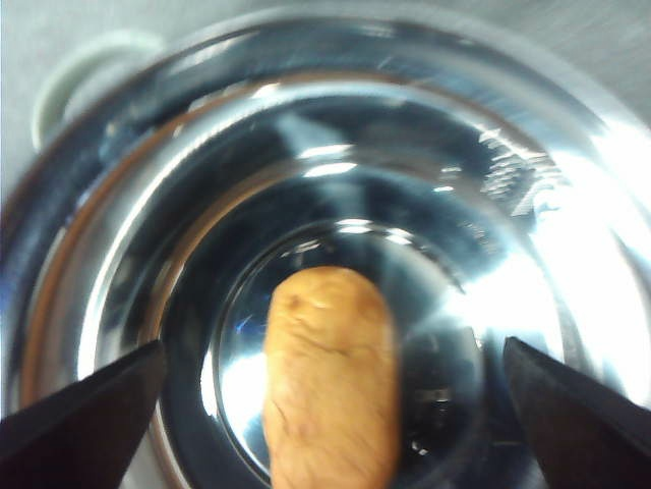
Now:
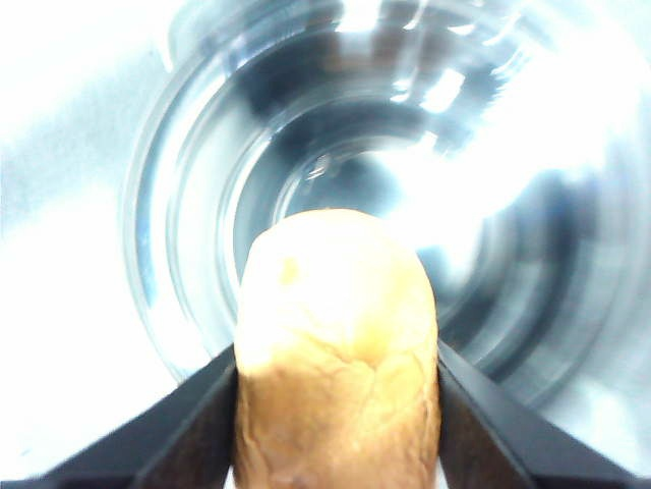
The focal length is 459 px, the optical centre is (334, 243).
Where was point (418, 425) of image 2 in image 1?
moved
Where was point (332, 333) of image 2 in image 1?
moved
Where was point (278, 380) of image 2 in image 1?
moved
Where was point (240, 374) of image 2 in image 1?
on the gripper
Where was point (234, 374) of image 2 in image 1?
on the gripper
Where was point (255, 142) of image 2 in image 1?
[186, 237]
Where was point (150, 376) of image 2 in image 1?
out of view
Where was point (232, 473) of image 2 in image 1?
moved
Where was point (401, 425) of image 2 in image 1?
moved
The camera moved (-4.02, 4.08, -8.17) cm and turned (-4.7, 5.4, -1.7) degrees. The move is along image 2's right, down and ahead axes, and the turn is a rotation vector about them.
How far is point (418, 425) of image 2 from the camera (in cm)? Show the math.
Match in image 1: it moved, so can't triangulate
Estimated depth: about 9.4 cm
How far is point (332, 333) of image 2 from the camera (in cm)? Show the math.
Match in image 1: it moved, so can't triangulate
Estimated depth: about 9.3 cm
